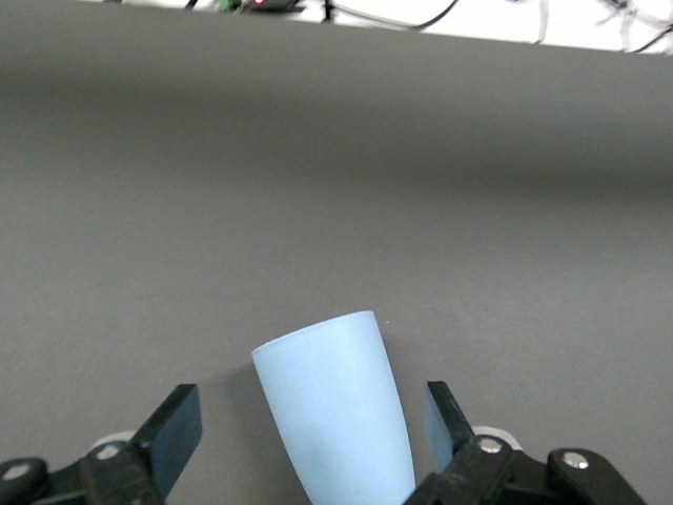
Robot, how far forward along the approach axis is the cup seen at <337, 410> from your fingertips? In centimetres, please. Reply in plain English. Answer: The forward distance from the fingertips along the gripper's axis to the cup seen at <337, 410> is 4.0 centimetres.
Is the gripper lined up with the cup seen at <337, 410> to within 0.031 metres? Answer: yes
